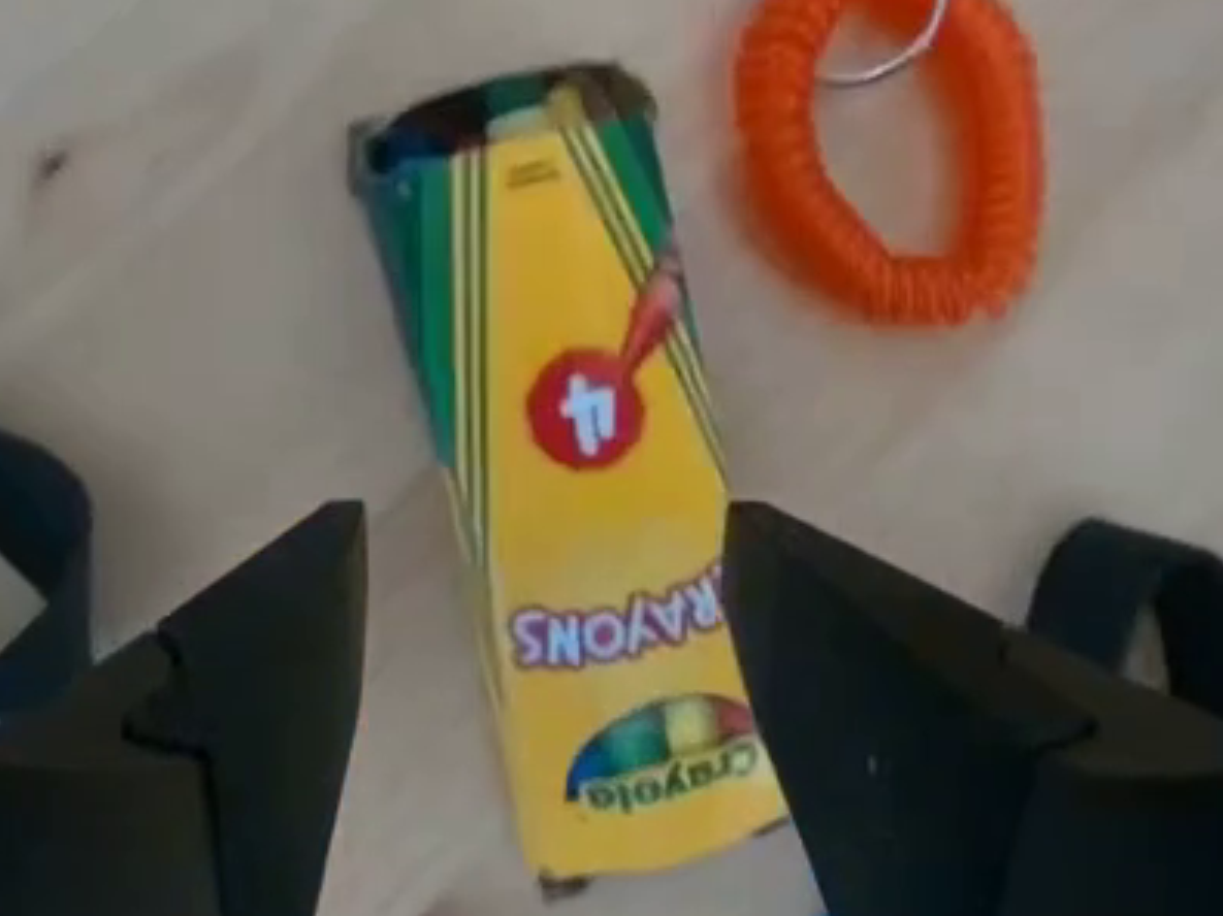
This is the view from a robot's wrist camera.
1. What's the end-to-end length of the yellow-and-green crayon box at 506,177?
about 0.103 m
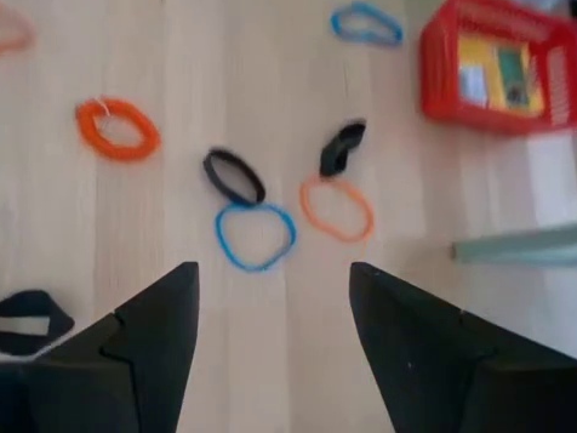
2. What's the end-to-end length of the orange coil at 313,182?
about 0.073 m
